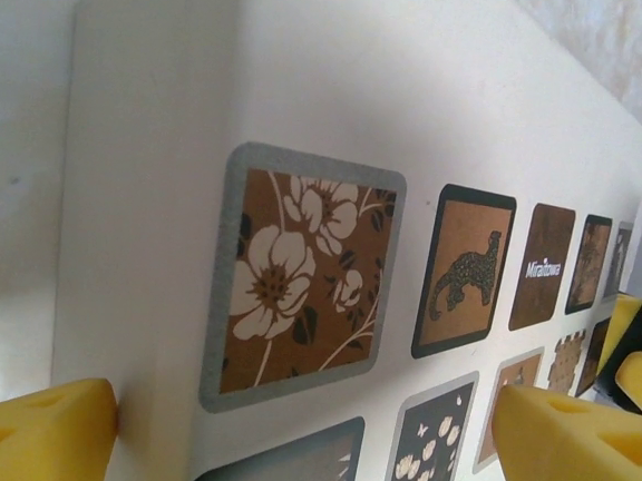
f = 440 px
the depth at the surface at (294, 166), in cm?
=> Around 7.5 cm.
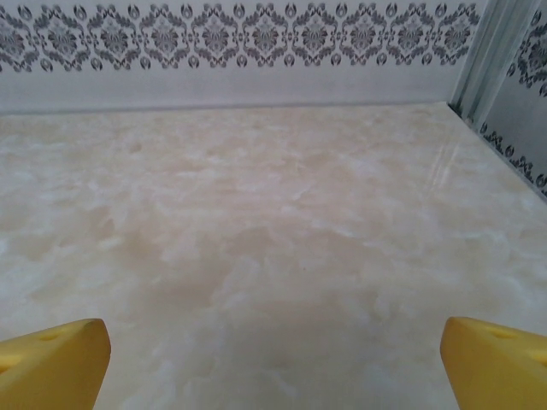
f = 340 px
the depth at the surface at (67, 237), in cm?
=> Around 25.3 cm.
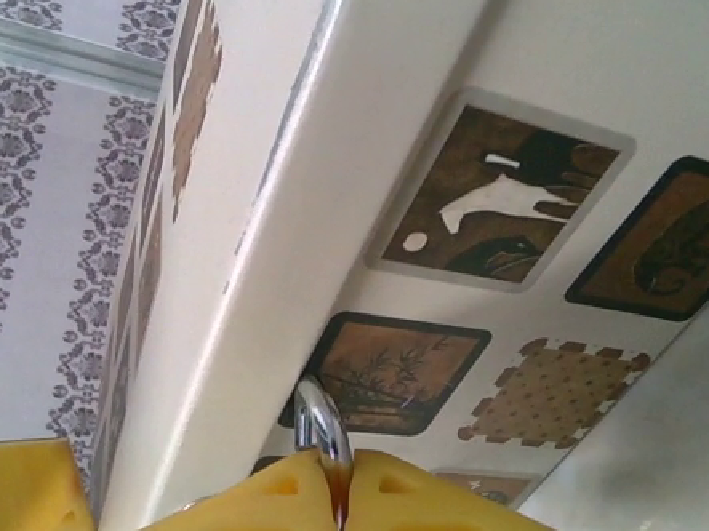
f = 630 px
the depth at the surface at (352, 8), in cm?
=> Around 6.0 cm.
